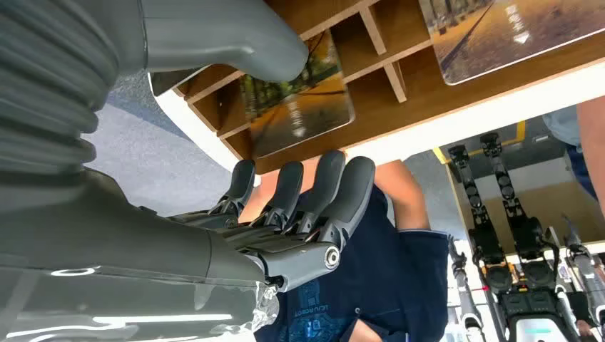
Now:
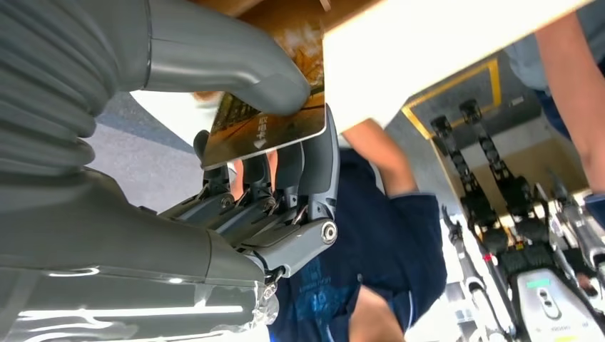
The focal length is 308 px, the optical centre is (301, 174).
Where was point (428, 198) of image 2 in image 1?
[439, 237]
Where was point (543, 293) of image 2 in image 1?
[540, 340]
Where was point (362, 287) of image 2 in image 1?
[359, 320]
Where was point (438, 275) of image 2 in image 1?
[438, 320]
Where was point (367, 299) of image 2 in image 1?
[362, 333]
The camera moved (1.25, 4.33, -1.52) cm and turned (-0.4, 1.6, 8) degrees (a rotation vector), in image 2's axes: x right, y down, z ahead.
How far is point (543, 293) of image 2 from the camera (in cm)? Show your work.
Same point in image 1: (540, 340)
Lens distortion: small
Without the rotation = (540, 340) rotated by (0.4, -1.6, -8) degrees = (546, 300)
Disparity in y = 300 - 293 = 7 px, too small to triangulate
Depth ≈ 156.4 cm
